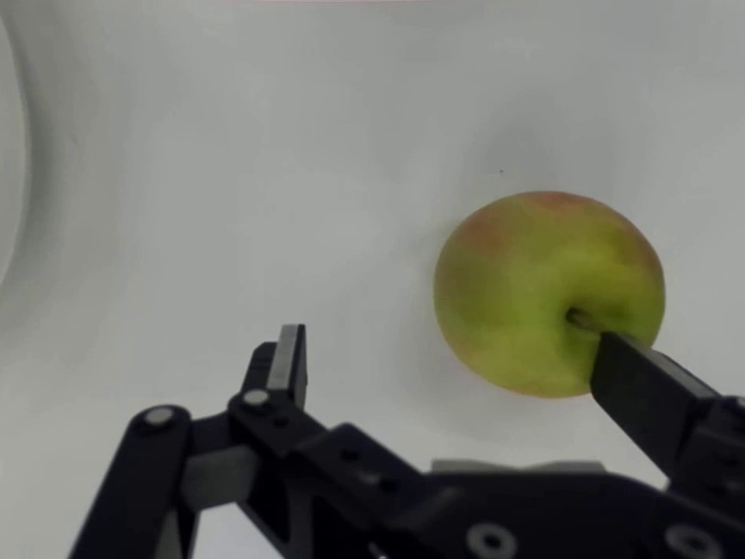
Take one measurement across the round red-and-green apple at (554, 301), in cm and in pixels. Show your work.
True size ≈ 5.9 cm
Edges: (483, 207), (594, 354)
Apparent size = sqrt((594 - 483)^2 + (354 - 207)^2) = 184 px
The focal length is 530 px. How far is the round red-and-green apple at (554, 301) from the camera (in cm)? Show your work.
Distance from the camera = focal length * true size / apparent size = 530 * 5.9 / 184 = 17.0 cm
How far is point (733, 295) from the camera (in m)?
0.223
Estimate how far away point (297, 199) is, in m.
0.213
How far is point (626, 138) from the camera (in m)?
0.208
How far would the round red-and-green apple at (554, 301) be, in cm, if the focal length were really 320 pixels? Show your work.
Distance from the camera = focal length * true size / apparent size = 320 * 5.9 / 184 = 10.3 cm
